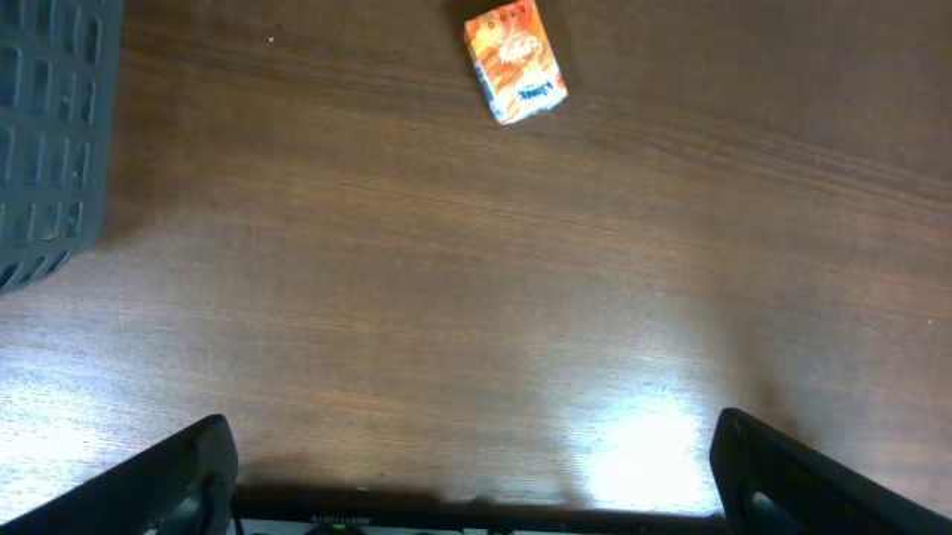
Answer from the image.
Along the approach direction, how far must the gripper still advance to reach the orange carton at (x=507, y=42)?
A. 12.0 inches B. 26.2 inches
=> A.
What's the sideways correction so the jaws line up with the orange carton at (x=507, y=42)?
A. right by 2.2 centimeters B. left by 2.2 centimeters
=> A.
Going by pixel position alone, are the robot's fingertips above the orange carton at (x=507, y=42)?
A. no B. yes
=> A.
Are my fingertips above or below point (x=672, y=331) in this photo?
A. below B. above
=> A.
